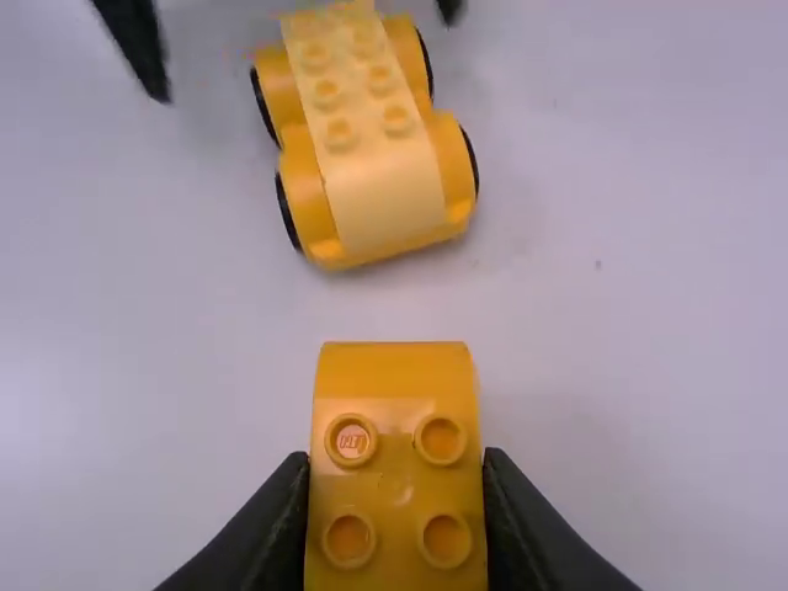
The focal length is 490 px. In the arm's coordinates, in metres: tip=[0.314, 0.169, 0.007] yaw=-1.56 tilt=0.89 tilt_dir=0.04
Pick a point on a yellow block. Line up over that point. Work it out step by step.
Yellow block: pixel (395, 483)
Where the gripper would land: (398, 478)
Error right in the picture ~ 0.000 m
Error up in the picture ~ -0.001 m
Picture right, in the arm's axes = (cos(yaw), sin(yaw)) = (cos(-1.56), sin(-1.56)) = (0.011, -1.000)
Picture up, in the arm's axes = (-sin(yaw), cos(yaw)) = (1.000, 0.011)
Move = error right * picture right + error up * picture up = 0.000 * (0.011, -1.000) + (-0.001) * (1.000, 0.011) = (-0.001, 0.000) m
Goal = tip + move = (0.314, 0.169) + (-0.001, 0.000) = (0.313, 0.169) m
Length of the move = sqrt((-0.001)**2 + 0.000**2) = 0.001 m
Lined up already (within 0.02 m)? 0.001 < 0.02, so yes
